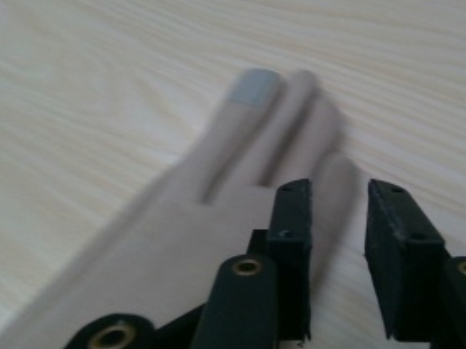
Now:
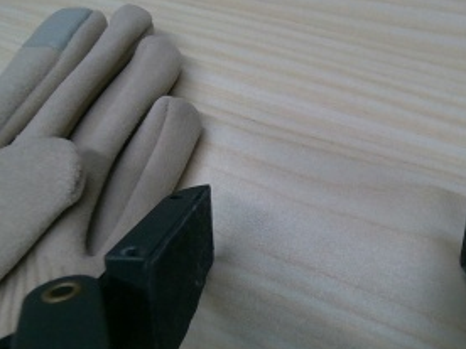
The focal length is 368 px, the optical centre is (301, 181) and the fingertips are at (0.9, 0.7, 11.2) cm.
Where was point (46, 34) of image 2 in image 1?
[243, 93]
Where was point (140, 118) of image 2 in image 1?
[314, 169]
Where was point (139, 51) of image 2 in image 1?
[312, 112]
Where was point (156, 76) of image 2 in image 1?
[325, 135]
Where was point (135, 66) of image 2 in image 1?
[310, 125]
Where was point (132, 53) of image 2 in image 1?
[306, 112]
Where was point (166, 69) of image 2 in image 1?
[332, 129]
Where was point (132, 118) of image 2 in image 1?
[309, 169]
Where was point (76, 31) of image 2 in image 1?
[264, 90]
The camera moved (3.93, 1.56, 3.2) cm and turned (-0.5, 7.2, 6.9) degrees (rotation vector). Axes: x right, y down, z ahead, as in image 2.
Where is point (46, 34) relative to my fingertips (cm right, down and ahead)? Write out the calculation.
In image 1: (243, 93)
Lens distortion: small
With the camera's turn undone = (243, 93) rotated by (0.5, -7.2, -6.9) degrees = (183, 98)
Disparity in x = 183 - 46 = 137 px
Pixels from centre = 183 - 301 = -118 px
Depth = (focal length * move right - pixels from centre * move ahead) / disparity = (368 * 3.93 - (-118) * 3.2) / 137 = (1446.24 - (-377.6)) / 137 = 1823.84 / 137 = 13.3 cm
Right of the camera = (x - centre x) * depth / focal length = (46 - 301) * 13.3 / 368 = -9.2 cm
Down from the camera = (y - centre y) * depth / focal length = (34 - 181) * 13.3 / 368 = -5.3 cm
From the fingertips = (right, down, depth) - fingertips = (-9.2, -5.3, 13.3) - (0.9, 0.7, 11.2) = (-10.1, -6.0, 2.1) cm
Between the fingers? no
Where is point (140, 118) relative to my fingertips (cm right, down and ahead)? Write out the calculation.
In image 1: (314, 169)
Lens distortion: small
With the camera's turn undone = (314, 169) rotated by (0.5, -7.2, -6.9) degrees = (266, 167)
Disparity in x = 266 - 140 = 126 px
Pixels from centre = 266 - 301 = -35 px
Depth = (focal length * move right - pixels from centre * move ahead) / disparity = (368 * 3.93 - (-35) * 3.2) / 126 = (1446.24 - (-112)) / 126 = 1558.24 / 126 = 12.4 cm
Right of the camera = (x - centre x) * depth / focal length = (140 - 301) * 12.4 / 368 = -5.4 cm
Down from the camera = (y - centre y) * depth / focal length = (118 - 181) * 12.4 / 368 = -2.1 cm
From the fingertips = (right, down, depth) - fingertips = (-5.4, -2.1, 12.4) - (0.9, 0.7, 11.2) = (-6.3, -2.8, 1.2) cm
Between the fingers? no
